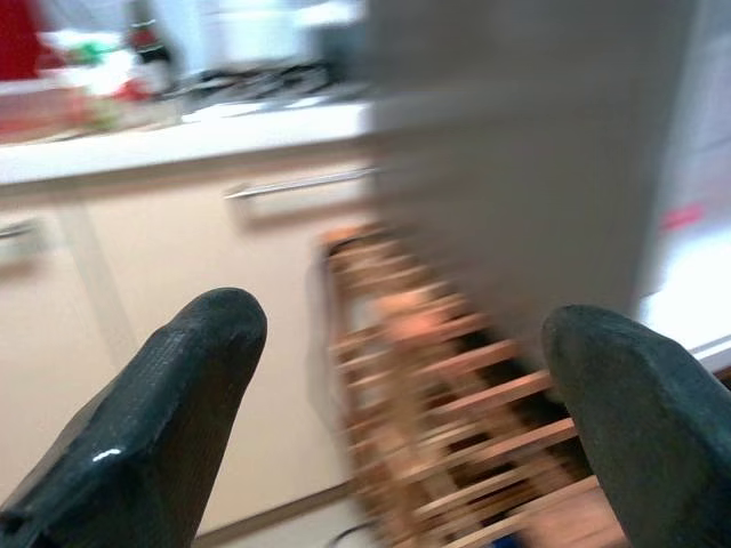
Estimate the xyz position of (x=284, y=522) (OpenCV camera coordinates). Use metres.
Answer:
(-0.164, 0.486, 0.921)

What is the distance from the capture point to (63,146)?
504 mm

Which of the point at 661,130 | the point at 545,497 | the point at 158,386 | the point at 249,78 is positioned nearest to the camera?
the point at 158,386

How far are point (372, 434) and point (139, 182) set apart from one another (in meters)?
0.536

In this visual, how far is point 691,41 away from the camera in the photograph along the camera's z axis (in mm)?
205

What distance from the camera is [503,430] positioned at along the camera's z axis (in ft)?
1.164

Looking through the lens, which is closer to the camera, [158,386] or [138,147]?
[158,386]

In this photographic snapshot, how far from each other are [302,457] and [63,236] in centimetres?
53.5

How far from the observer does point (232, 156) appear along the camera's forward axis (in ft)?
1.888

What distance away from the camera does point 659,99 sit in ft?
0.736

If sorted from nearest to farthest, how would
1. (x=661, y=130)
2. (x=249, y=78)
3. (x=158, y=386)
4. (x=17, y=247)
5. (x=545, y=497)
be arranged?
(x=158, y=386), (x=661, y=130), (x=545, y=497), (x=17, y=247), (x=249, y=78)

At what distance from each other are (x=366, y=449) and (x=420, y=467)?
1.074 ft

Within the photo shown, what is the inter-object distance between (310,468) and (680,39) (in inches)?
33.06

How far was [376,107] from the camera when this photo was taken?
0.556m

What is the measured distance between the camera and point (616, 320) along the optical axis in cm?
8.4

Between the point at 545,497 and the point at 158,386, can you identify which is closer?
the point at 158,386

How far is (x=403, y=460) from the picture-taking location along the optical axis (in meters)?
0.537

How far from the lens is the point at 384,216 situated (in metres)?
0.625

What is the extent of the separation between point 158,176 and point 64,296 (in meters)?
0.195

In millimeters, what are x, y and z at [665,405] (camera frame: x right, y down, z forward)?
(42, 18, 65)

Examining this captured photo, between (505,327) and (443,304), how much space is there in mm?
78

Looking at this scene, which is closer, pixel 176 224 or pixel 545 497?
pixel 545 497

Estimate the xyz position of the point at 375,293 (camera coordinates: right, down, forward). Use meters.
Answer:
(0.008, 0.020, 0.524)
